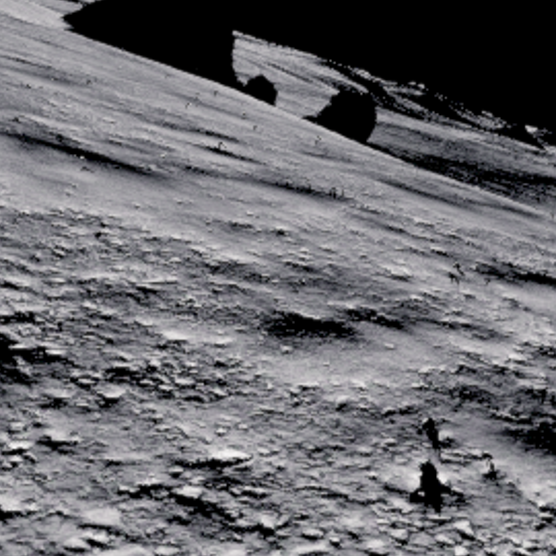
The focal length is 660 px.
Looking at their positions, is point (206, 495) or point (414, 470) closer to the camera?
point (206, 495)

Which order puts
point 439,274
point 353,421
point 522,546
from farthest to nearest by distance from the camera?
point 439,274 > point 353,421 > point 522,546

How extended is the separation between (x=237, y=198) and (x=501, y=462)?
10.4 ft

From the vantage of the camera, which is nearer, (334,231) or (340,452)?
(340,452)

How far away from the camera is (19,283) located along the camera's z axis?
103 inches

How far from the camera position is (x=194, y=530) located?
1512 mm

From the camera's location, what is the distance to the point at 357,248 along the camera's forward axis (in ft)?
14.1

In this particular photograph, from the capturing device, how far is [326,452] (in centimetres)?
190

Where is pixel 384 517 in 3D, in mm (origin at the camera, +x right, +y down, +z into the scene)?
(276, 617, 1651)

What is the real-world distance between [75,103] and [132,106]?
1.11 meters

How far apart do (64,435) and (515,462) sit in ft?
4.34

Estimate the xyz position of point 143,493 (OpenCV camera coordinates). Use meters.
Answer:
(-0.29, 0.50, 1.61)

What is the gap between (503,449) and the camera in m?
2.10

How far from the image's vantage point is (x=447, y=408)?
231 cm

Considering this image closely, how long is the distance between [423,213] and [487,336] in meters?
3.35

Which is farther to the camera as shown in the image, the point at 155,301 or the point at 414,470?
the point at 155,301

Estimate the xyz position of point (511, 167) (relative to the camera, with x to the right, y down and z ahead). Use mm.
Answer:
(26433, -12448, 70959)

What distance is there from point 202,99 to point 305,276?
8.28 meters

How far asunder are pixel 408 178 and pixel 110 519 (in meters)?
7.77

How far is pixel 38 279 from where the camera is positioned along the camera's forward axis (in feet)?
8.85

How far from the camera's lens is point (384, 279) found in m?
3.74

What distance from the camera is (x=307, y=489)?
5.64 feet

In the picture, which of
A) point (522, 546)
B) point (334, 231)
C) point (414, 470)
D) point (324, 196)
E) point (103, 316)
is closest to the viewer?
point (522, 546)
